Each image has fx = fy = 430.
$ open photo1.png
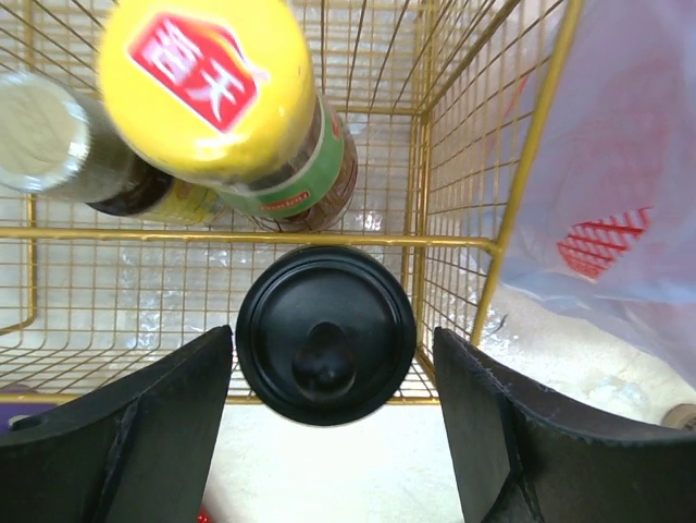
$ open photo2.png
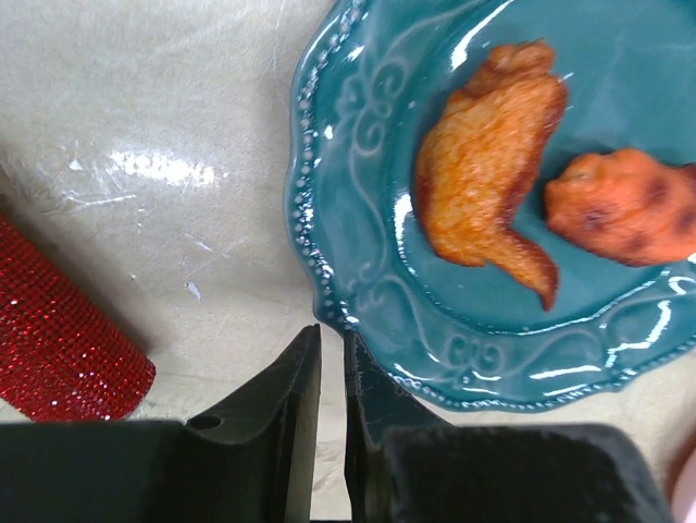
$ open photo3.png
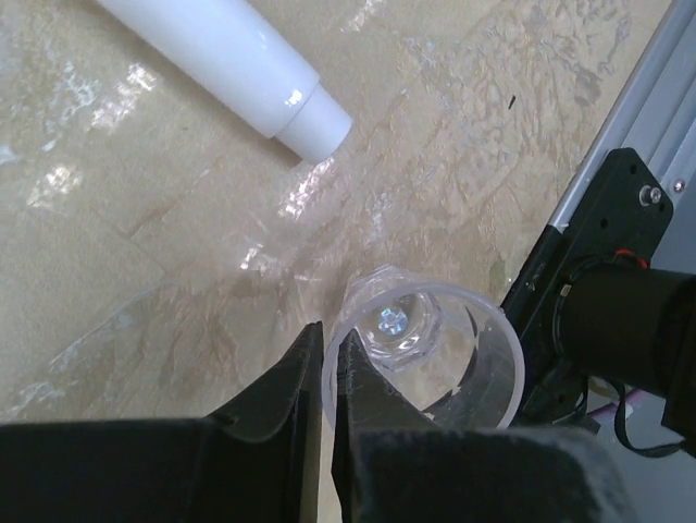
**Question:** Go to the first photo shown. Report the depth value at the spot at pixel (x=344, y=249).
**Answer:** From the look of it, the spot at pixel (x=344, y=249) is 5.8 inches from the camera.

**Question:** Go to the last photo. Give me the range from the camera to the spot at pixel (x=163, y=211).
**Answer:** The depth of the spot at pixel (x=163, y=211) is 6.3 inches.

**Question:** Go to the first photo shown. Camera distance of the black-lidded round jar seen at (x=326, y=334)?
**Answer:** The black-lidded round jar seen at (x=326, y=334) lies at roughly 5.3 inches from the camera.

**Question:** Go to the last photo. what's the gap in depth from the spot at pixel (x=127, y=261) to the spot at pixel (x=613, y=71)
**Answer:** Along the optical axis, the spot at pixel (x=613, y=71) is offset behind the spot at pixel (x=127, y=261) by 4.0 inches.

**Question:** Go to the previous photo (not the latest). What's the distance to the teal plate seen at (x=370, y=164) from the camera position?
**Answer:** Looking through the camera, the teal plate seen at (x=370, y=164) is about 6.2 inches away.

